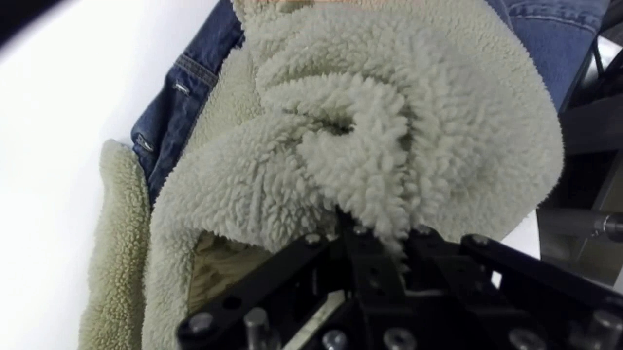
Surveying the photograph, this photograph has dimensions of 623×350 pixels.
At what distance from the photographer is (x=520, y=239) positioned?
1.256 ft

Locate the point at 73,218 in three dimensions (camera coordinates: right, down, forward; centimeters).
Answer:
(-25.3, 4.8, 36.1)

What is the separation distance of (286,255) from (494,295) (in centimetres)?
6.3

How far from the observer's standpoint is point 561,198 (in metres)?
0.795

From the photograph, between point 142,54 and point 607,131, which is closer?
point 142,54

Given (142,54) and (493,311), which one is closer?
(493,311)

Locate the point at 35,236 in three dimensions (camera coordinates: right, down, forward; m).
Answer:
(-0.292, 0.067, 0.359)

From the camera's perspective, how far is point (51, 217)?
36.1 centimetres

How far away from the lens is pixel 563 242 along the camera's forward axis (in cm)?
75.5

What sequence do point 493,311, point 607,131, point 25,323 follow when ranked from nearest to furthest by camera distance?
1. point 493,311
2. point 25,323
3. point 607,131

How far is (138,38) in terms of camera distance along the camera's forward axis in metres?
0.385

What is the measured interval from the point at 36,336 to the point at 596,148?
2.748ft

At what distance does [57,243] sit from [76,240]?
0.067 ft

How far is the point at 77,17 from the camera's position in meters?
0.386

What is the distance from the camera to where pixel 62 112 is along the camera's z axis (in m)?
0.375

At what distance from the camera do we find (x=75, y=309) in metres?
0.359

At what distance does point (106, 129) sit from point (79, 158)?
0.043 m

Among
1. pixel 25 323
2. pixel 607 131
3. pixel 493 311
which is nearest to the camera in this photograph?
pixel 493 311

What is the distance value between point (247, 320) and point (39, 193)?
1.279 feet

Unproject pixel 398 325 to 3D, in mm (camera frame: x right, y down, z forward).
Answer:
(21, 34, 76)

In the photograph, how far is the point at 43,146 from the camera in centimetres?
36.9

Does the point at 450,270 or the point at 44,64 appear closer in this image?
the point at 450,270

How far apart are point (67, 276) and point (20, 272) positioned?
5.1 centimetres
